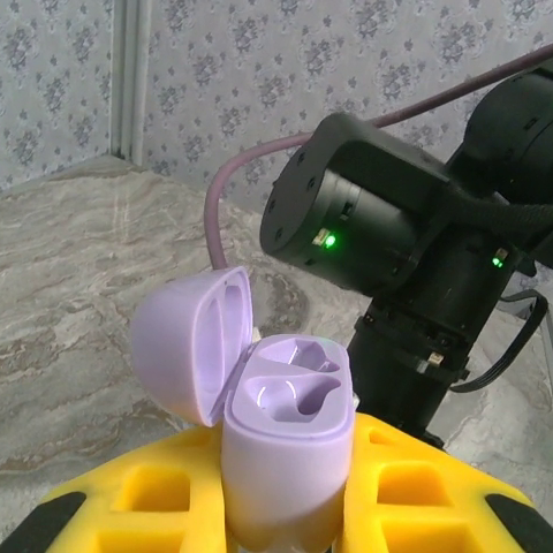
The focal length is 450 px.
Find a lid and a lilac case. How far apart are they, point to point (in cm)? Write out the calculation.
Lid: pixel (192, 327), depth ~ 6.3 cm
Lilac case: pixel (279, 391), depth ~ 7.0 cm
Difference across the image ~ 1.6 cm
Depth difference = 7.0 - 6.3 = 0.7 cm
Total distance = sqrt(difference across the image**2 + depth difference**2) = sqrt(1.6**2 + 0.7**2) = 1.7 cm
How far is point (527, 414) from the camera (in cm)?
45.7
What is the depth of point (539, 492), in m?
0.382
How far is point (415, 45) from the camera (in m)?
0.572
